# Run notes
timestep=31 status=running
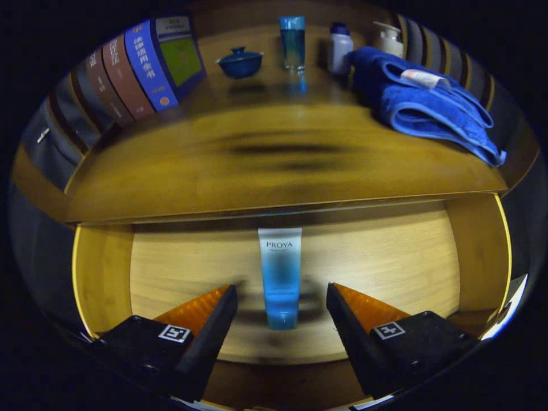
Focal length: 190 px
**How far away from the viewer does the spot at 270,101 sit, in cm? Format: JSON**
{"estimate_cm": 16.1}

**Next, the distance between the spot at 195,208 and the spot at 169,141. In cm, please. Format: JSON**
{"estimate_cm": 9.5}

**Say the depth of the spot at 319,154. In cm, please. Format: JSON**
{"estimate_cm": 11.7}

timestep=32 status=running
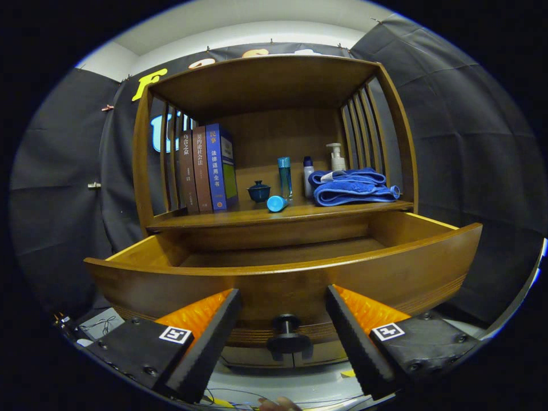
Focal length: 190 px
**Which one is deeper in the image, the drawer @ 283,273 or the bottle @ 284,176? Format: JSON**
{"estimate": "bottle"}

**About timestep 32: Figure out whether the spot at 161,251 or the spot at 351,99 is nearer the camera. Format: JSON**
{"estimate": "spot at 161,251"}

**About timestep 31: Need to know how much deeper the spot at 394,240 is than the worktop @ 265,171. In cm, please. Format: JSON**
{"estimate_cm": 6.7}

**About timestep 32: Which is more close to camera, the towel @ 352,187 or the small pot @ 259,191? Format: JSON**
{"estimate": "towel"}

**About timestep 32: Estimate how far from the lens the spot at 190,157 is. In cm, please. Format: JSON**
{"estimate_cm": 46.8}

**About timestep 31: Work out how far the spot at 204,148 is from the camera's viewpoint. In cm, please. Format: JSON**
{"estimate_cm": 13.1}

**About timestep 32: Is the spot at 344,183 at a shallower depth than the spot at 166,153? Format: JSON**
{"estimate": true}

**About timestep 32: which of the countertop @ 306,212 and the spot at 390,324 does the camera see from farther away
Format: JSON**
{"estimate": "countertop @ 306,212"}

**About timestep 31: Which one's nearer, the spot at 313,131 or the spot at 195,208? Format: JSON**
{"estimate": "spot at 195,208"}

